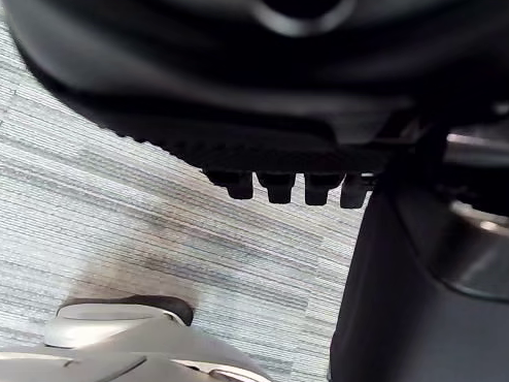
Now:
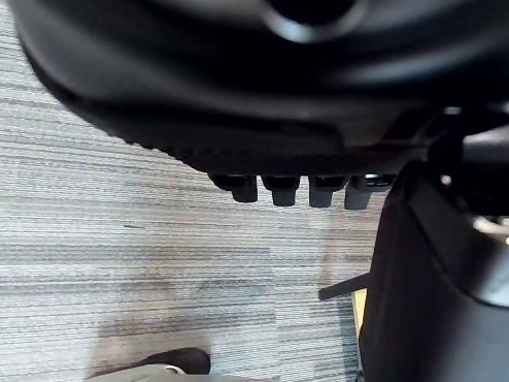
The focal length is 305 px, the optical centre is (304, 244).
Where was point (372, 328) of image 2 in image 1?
on the gripper
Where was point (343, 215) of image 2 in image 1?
hidden
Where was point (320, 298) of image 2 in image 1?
hidden
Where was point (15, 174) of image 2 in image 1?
hidden
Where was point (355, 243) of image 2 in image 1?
hidden
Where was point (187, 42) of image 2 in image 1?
on the gripper
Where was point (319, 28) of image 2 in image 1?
on the gripper
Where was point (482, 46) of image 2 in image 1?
on the gripper
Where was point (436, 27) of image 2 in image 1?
on the gripper
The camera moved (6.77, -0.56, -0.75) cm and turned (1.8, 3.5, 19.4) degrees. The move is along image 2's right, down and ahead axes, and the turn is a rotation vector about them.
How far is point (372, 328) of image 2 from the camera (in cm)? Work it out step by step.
Same point in image 1: it moves with the camera, so can't triangulate
Estimated depth ≈ 6.1 cm
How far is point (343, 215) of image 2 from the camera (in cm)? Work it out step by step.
Same point in image 1: hidden, so can't triangulate
Estimated depth ≈ 66.2 cm
